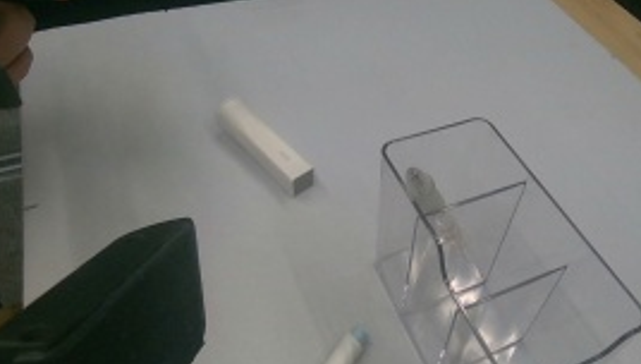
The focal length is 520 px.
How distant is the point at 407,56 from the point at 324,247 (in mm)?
218

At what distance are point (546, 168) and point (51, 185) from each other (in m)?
0.351

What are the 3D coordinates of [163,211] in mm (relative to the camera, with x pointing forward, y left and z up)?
(356, 102, -20)

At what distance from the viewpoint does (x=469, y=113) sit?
0.415 m

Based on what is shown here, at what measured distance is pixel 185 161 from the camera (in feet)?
1.267

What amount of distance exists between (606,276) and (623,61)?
373mm

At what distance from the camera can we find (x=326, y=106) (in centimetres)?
42.4

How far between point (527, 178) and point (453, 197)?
0.058m

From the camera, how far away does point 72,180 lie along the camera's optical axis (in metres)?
0.376

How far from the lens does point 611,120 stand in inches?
15.96

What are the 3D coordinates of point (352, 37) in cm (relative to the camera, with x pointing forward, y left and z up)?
(48.6, -3.1, 13.3)

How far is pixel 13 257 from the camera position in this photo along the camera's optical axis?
1185 millimetres

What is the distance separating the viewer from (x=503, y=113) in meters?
0.415

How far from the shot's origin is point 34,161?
15.37 inches

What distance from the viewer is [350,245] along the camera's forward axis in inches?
13.16

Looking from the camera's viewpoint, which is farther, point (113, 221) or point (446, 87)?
point (446, 87)

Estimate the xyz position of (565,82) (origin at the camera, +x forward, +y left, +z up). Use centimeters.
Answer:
(43.9, -21.6, 8.8)

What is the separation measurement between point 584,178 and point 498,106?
0.094 metres

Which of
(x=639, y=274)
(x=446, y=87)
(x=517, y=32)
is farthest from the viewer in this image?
(x=517, y=32)

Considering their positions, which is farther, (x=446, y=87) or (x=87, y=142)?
(x=446, y=87)

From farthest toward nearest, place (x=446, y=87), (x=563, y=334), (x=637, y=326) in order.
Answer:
(x=446, y=87) → (x=563, y=334) → (x=637, y=326)

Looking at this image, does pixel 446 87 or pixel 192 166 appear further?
pixel 446 87

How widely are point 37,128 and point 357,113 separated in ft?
0.785
